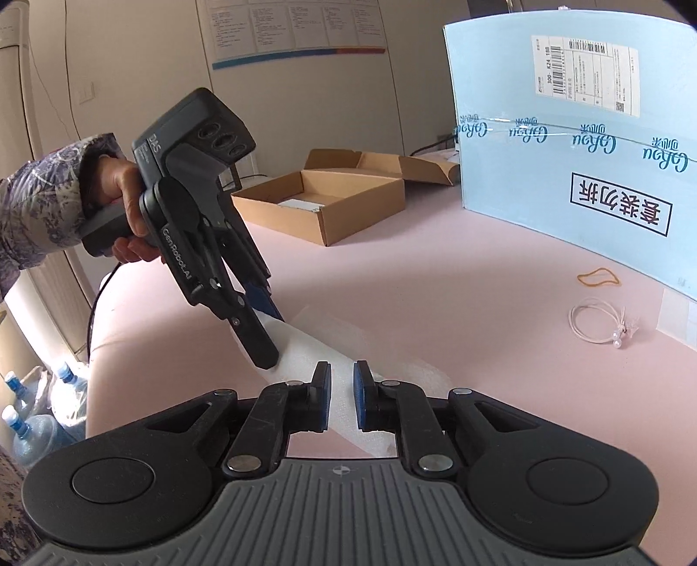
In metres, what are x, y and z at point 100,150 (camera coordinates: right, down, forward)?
(-0.219, -0.131, 0.220)

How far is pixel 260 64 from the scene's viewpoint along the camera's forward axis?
4.505 feet

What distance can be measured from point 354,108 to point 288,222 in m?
1.701

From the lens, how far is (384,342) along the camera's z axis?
9.60 inches

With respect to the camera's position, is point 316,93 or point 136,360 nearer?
point 136,360

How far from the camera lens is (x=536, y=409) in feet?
0.535

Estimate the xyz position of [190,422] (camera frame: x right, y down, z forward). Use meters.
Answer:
(-0.038, 0.034, 0.074)

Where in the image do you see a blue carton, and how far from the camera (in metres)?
[575, 144], 0.259 metres

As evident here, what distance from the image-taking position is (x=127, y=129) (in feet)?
3.770

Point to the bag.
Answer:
[305,348]

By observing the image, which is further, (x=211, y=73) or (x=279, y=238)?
(x=211, y=73)

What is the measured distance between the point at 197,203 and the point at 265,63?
1.658 meters

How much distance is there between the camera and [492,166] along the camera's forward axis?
1.237 ft

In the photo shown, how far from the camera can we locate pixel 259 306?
0.838ft

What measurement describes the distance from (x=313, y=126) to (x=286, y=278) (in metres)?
1.627

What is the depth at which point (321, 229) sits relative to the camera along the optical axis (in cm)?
40.0

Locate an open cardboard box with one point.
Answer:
(323, 200)

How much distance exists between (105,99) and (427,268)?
5.287ft

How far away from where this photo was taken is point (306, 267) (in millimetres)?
372

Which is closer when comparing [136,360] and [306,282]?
[136,360]
